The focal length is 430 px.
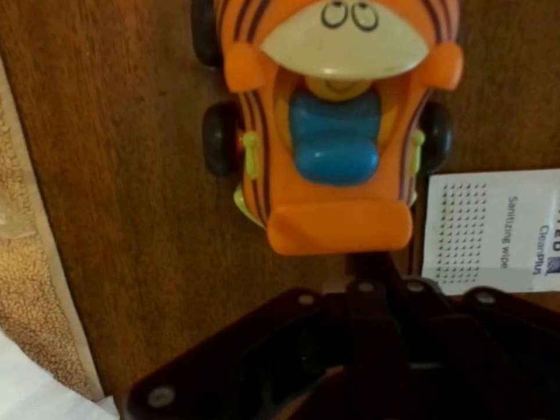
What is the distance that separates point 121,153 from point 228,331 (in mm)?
114

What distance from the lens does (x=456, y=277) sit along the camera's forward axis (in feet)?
0.692

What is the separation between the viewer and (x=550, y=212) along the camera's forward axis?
0.202 meters

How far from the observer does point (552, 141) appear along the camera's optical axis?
0.193 meters

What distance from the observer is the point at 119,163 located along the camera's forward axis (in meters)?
0.189

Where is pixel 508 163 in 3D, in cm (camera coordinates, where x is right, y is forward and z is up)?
(10.6, 19.6, 2.1)

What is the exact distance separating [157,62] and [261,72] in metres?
0.080

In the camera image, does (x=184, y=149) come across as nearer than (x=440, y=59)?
No

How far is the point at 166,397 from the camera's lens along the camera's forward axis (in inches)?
3.30

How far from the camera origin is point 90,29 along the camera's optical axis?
0.173 m

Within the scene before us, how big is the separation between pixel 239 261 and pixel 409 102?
0.377 feet

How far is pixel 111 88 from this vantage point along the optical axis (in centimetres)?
18.0

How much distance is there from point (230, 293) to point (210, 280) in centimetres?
1.2

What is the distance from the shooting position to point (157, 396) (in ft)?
0.275

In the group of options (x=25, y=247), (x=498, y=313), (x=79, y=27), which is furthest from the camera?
(x=25, y=247)

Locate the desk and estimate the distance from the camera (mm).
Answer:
[118,174], 191 mm

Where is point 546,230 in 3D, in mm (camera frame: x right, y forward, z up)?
(130, 205, -10)

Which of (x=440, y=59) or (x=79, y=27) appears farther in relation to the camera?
(x=79, y=27)
